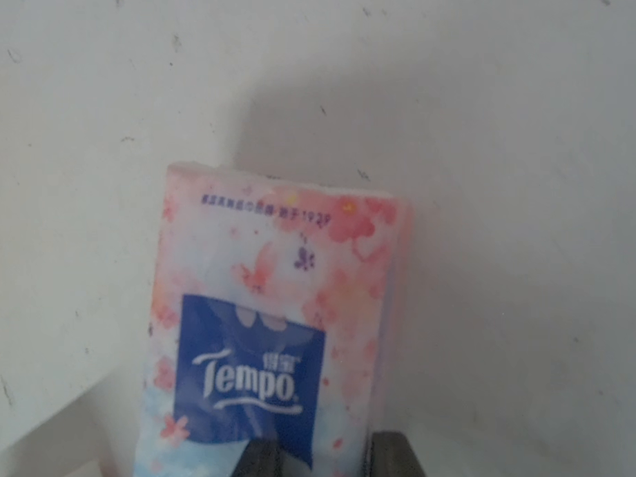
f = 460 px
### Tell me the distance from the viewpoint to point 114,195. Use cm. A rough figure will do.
14 cm

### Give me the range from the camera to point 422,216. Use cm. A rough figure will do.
11 cm

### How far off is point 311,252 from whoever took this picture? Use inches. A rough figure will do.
3 in

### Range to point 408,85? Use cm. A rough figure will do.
11 cm

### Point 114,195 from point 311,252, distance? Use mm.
80 mm

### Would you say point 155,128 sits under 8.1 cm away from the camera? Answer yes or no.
no

